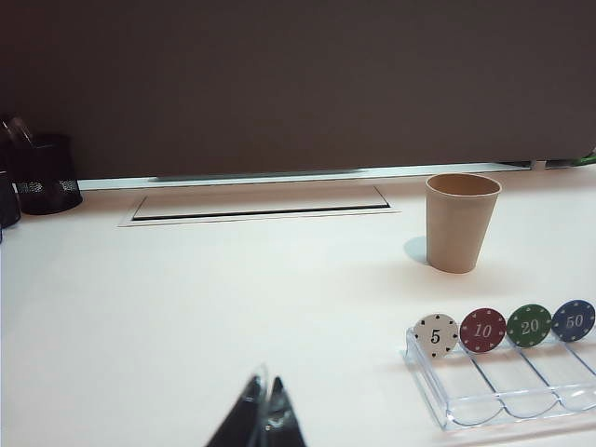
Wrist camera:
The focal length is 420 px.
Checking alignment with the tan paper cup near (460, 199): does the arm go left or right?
right
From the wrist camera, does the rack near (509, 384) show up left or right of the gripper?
right
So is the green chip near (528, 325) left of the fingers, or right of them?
right
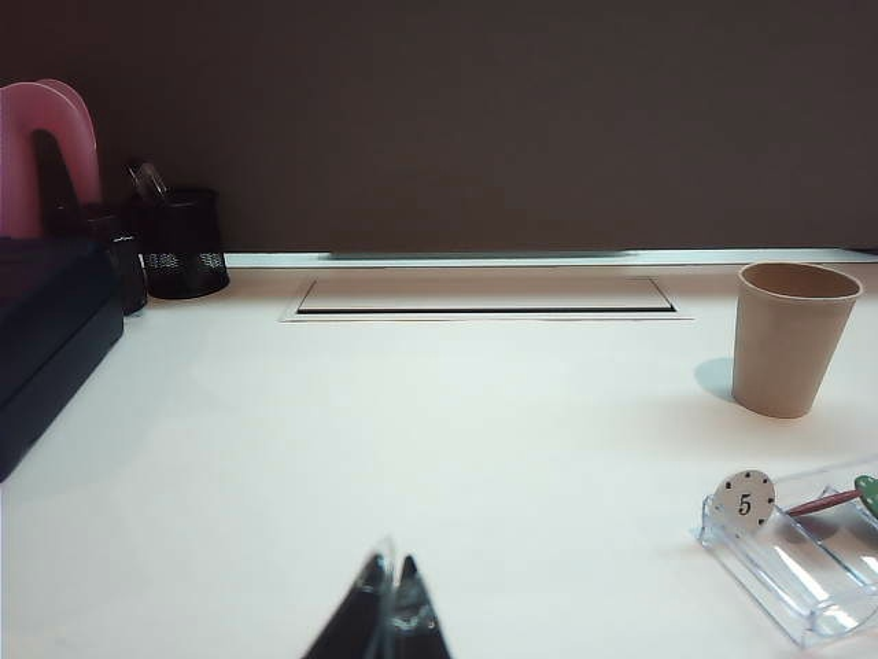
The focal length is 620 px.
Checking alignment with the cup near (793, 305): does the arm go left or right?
right
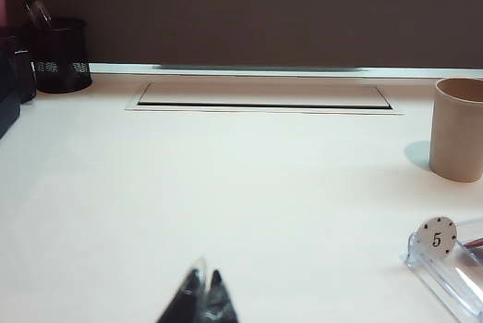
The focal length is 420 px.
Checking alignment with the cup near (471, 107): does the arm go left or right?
right
